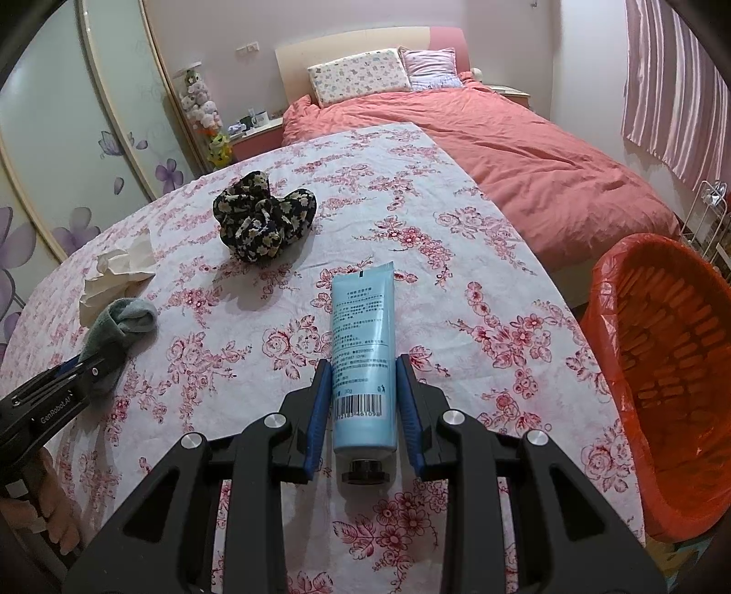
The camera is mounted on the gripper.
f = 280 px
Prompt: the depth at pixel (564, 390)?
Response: Somewhere near 10.4 cm.

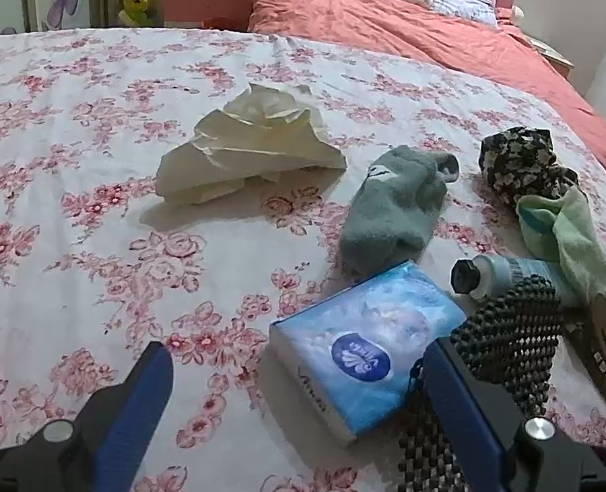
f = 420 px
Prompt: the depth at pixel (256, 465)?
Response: Somewhere near 12.8 cm.

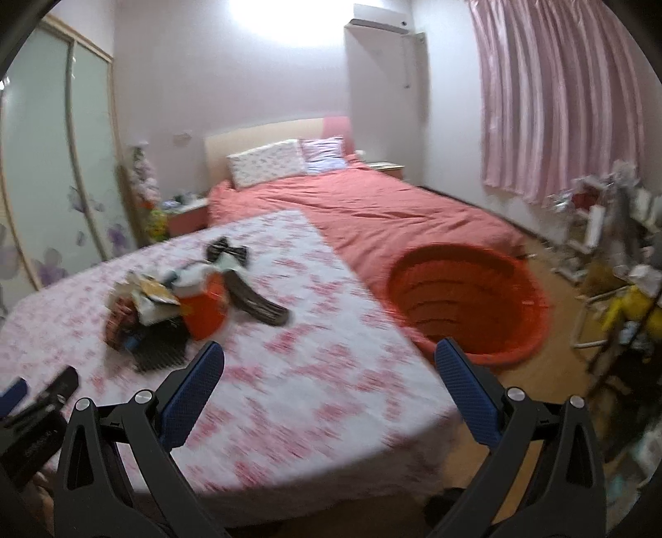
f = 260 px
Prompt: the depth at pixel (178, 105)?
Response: Somewhere near 168.5 cm.

